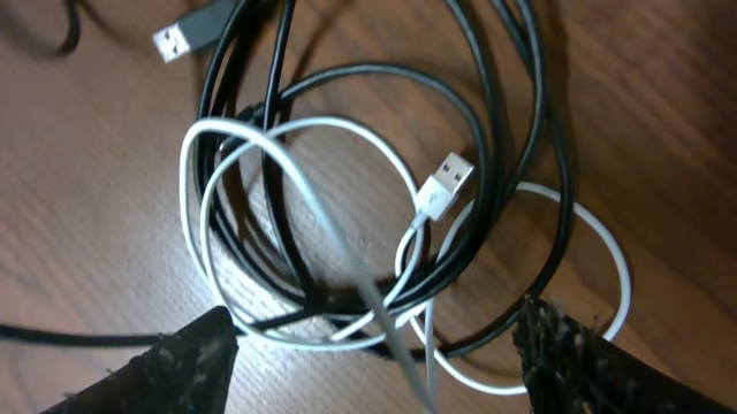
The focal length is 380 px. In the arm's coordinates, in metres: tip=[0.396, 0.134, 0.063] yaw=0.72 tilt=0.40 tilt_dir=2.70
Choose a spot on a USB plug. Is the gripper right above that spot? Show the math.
USB plug: at (435, 197)
Spot straight below the gripper: (392, 275)
Error right in the image: about 0.018 m
Error up in the image: about 0.035 m
Image right, in the arm's axes = (cos(yaw), sin(yaw)) = (cos(0.72), sin(0.72)) = (0.752, 0.659)
Image up, in the arm's axes = (-sin(yaw), cos(yaw)) = (-0.659, 0.752)
Move = error right * image right + error up * image up = 0.018 * (0.752, 0.659) + 0.035 * (-0.659, 0.752) = (-0.010, 0.038) m
Goal = tip + move = (0.396, 0.134) + (-0.010, 0.038) = (0.386, 0.172) m
Distance to move = sqrt((-0.010)^2 + 0.038^2) = 0.039 m
Lined up (within 0.02 m)? 0.039 >= 0.02, so no
